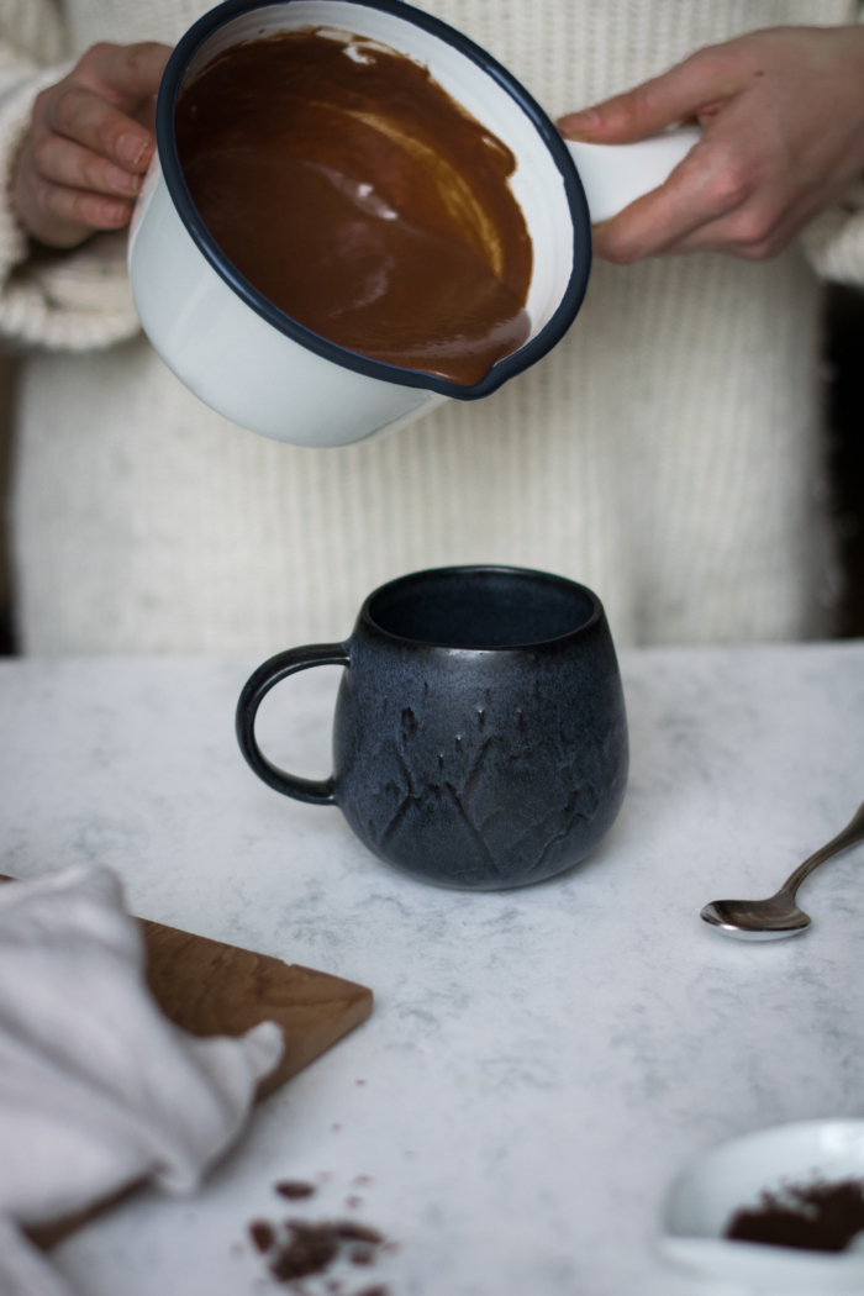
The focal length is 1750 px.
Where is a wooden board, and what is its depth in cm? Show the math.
Position in the image: (251, 996)
Edges: (149, 960), (351, 1028)
Apparent size = √((351 - 149)² + (1028 - 960)²) = 213 px
Actual size ≈ 6.1 cm
Depth = focal length × actual size / apparent size = 1750 × 6.1 / 213 = 50.1 cm
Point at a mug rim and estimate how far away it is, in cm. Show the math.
Position in the image: (479, 570)
Edges: (361, 610), (601, 604)
Apparent size = √((601 - 361)² + (610 - 604)²) = 240 px
Actual size ≈ 8.2 cm
Depth = focal length × actual size / apparent size = 1750 × 8.2 / 240 = 59.8 cm
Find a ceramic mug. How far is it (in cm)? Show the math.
Position in the image: (467, 726)
Edges: (237, 715), (626, 733)
Apparent size = √((626 - 237)² + (733 - 715)²) = 389 px
Actual size ≈ 12.1 cm
Depth = focal length × actual size / apparent size = 1750 × 12.1 / 389 = 54.4 cm
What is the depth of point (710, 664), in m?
0.751
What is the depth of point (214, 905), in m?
0.562
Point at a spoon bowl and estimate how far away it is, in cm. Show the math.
Position in the image: (757, 917)
Edges: (701, 915), (809, 918)
Apparent size = √((809 - 701)² + (918 - 915)²) = 108 px
Actual size ≈ 3.3 cm
Depth = focal length × actual size / apparent size = 1750 × 3.3 / 108 = 53.5 cm
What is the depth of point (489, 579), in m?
0.607
